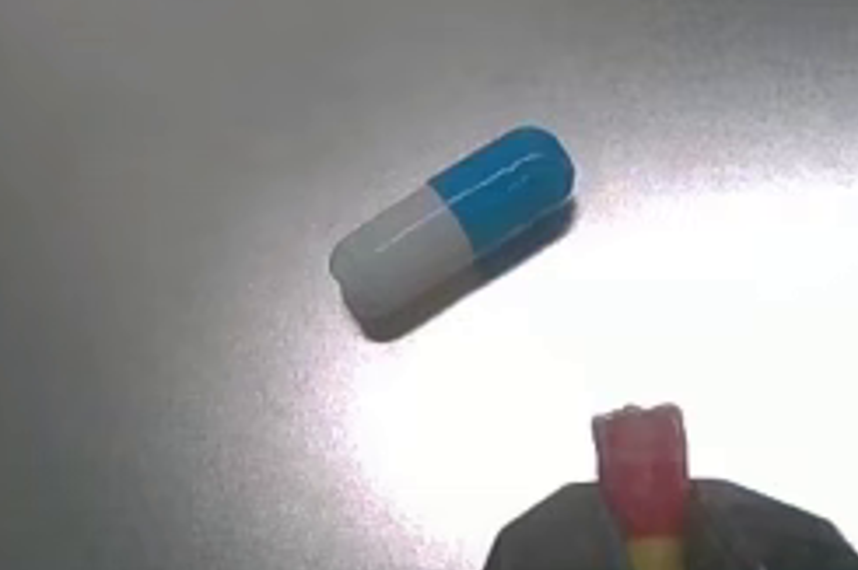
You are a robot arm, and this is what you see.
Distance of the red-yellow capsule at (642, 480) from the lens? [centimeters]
10.1 centimeters
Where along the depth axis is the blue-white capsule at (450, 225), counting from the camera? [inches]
4.3 inches
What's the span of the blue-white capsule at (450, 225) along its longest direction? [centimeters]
2.1 centimeters
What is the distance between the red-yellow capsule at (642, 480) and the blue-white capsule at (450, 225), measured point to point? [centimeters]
2.6 centimeters
